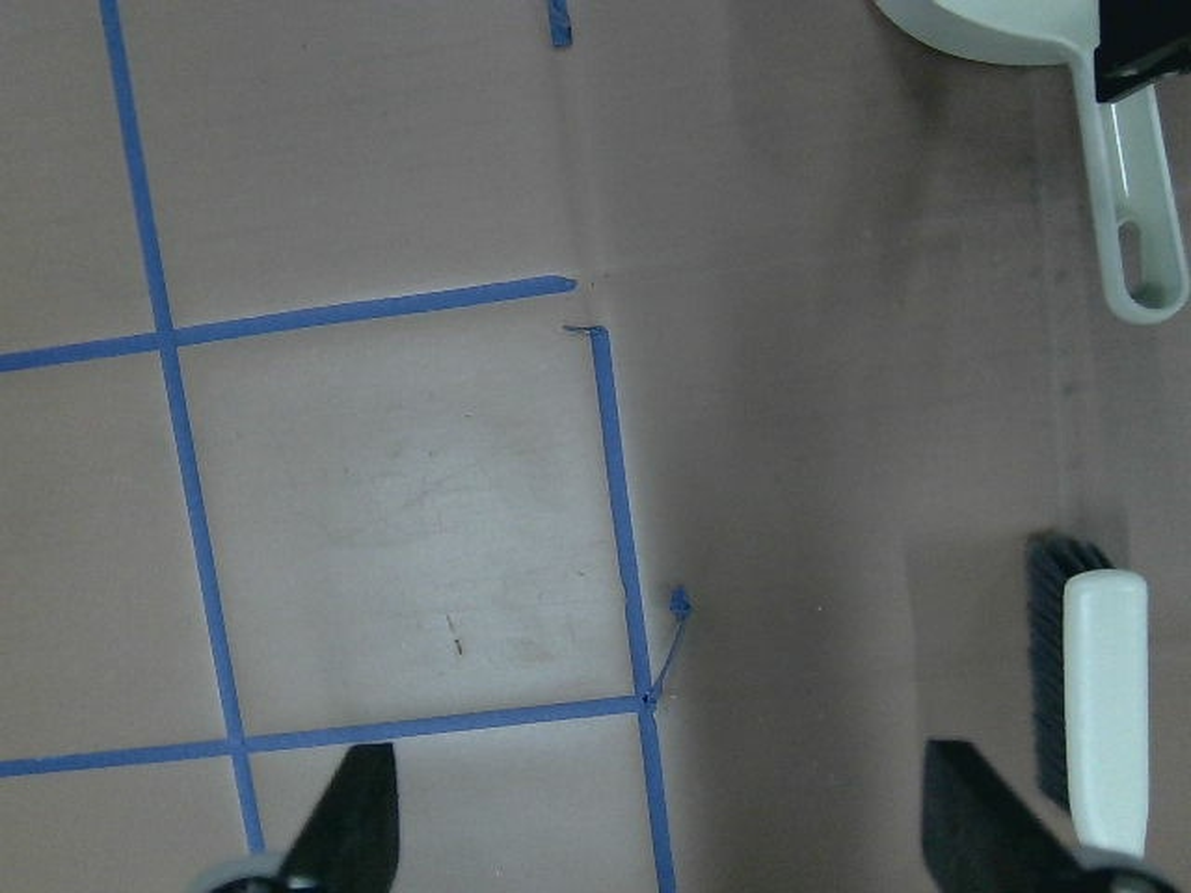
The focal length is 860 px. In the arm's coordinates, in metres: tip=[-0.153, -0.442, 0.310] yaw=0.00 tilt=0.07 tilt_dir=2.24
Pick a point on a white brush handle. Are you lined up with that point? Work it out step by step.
White brush handle: at (1106, 655)
Spot straight below the gripper: (652, 519)
Error right in the picture: about 0.220 m
Error up in the picture: about -0.062 m
Picture right, in the arm's axes = (cos(yaw), sin(yaw)) = (cos(0.00), sin(0.00)) = (1.000, 0.000)
Picture up, in the arm's axes = (-sin(yaw), cos(yaw)) = (0.000, 1.000)
Move = error right * picture right + error up * picture up = 0.220 * (1.000, 0.000) + (-0.062) * (0.000, 1.000) = (0.220, -0.062) m
New position = tip + move = (-0.153, -0.442) + (0.220, -0.062) = (0.067, -0.504) m
Length of the move = sqrt(0.220^2 + (-0.062)^2) = 0.229 m
Lined up (within 0.02 m)? 0.229 >= 0.02, so no
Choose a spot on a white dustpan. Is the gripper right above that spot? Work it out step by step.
White dustpan: at (1007, 32)
Spot straight below the gripper: (652, 519)
Error right in the picture: about 0.185 m
Error up in the picture: about 0.250 m
Picture right, in the arm's axes = (cos(yaw), sin(yaw)) = (cos(0.00), sin(0.00)) = (1.000, 0.000)
Picture up, in the arm's axes = (-sin(yaw), cos(yaw)) = (0.000, 1.000)
Move = error right * picture right + error up * picture up = 0.185 * (1.000, 0.000) + 0.250 * (0.000, 1.000) = (0.185, 0.250) m
New position = tip + move = (-0.153, -0.442) + (0.185, 0.250) = (0.032, -0.192) m
Length of the move = sqrt(0.185^2 + 0.250^2) = 0.311 m
Lined up (within 0.02 m)? 0.311 >= 0.02, so no
